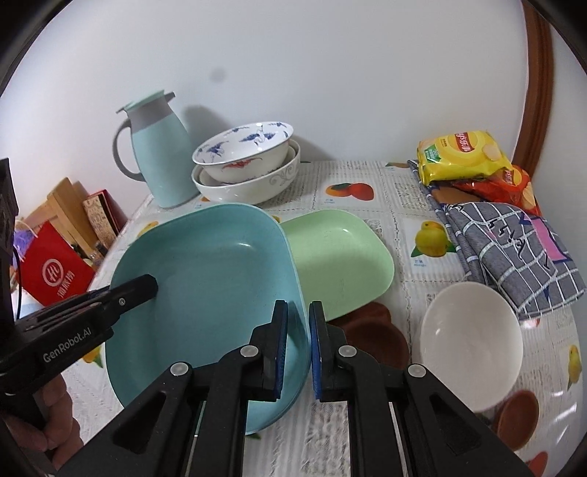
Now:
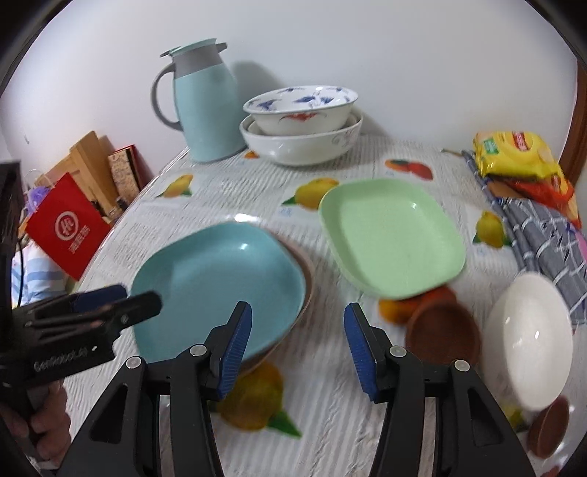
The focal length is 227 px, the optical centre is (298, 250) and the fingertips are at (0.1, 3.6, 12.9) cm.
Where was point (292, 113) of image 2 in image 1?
[231, 162]
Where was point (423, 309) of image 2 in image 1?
[351, 328]
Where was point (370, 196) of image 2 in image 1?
[305, 229]
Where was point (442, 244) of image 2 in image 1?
[373, 264]
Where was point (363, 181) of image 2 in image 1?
[301, 215]
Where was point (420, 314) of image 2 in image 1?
[349, 332]
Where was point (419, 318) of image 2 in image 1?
[348, 336]
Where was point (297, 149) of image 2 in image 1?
[242, 193]
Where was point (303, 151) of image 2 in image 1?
[247, 194]
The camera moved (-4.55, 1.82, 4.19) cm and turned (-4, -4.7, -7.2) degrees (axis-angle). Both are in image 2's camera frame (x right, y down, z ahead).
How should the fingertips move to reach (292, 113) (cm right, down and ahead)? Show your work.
In image 1: (231, 162)
Lens distortion: too large to triangulate
Estimated depth ≈ 24.7 cm
Right of the camera ≈ -0.7 cm
Down from the camera ≈ -17.2 cm
From the fingertips = (right, down, depth) − fingertips = (-0.7, -17.2, 24.7) − (0.1, 3.6, 12.9) = (-0.8, -20.8, 11.8) cm
Would the fingertips close on that exact spot? no
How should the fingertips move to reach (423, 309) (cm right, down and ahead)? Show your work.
In image 1: (351, 328)
Lens distortion: too large to triangulate
Estimated depth ≈ 15.3 cm
Right of the camera ≈ 9.7 cm
Down from the camera ≈ 4.6 cm
From the fingertips = (right, down, depth) − fingertips = (9.7, 4.6, 15.3) − (0.1, 3.6, 12.9) = (9.6, 1.0, 2.4) cm
Would the fingertips close on that exact spot? no
